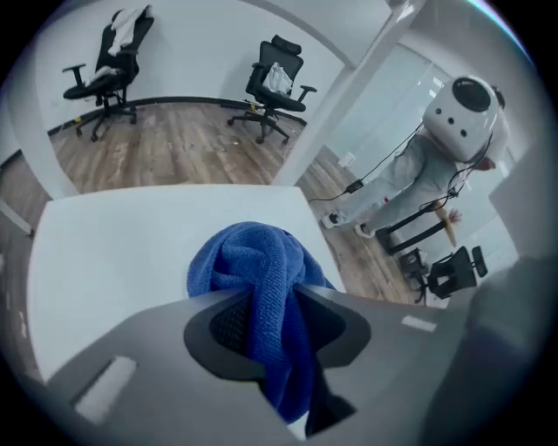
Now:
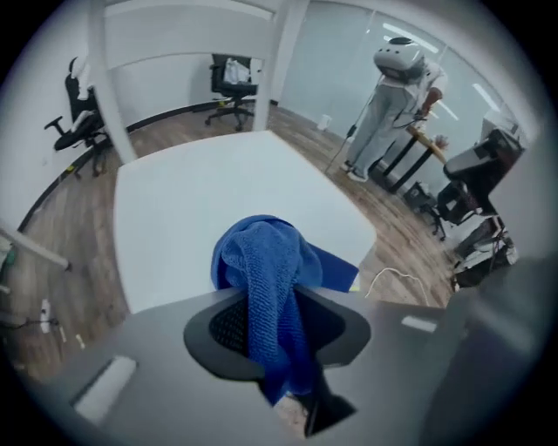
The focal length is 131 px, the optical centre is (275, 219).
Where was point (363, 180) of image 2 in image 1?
[367, 237]
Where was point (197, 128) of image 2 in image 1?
[217, 125]
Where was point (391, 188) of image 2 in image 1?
[391, 249]
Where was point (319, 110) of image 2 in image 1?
[345, 146]
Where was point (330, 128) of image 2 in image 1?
[351, 168]
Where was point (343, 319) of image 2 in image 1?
on the gripper
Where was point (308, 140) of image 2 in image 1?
[326, 176]
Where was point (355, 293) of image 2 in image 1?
hidden
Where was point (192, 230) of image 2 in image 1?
out of view
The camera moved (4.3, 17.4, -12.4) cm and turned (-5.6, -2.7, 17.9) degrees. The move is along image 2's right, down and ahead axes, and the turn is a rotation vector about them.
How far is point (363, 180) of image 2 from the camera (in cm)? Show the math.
Same point in image 1: (367, 237)
Lens distortion: too large to triangulate
Estimated depth ≈ 116.4 cm
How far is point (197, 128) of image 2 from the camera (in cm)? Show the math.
Same point in image 1: (217, 125)
Lens distortion: too large to triangulate
Estimated depth ≈ 109.6 cm
